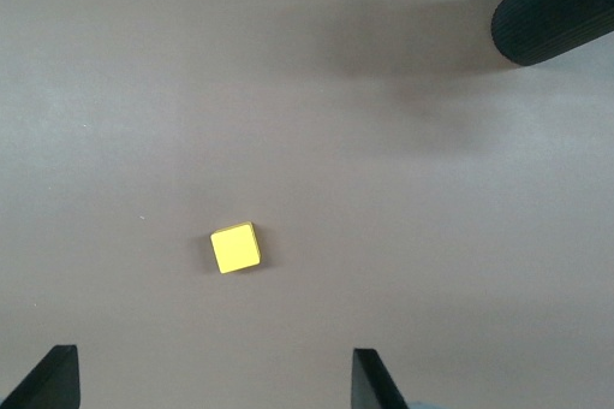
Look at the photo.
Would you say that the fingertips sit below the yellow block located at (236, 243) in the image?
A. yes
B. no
A
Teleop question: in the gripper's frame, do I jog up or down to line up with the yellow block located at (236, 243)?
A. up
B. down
B
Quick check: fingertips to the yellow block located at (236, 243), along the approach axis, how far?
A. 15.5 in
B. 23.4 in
A
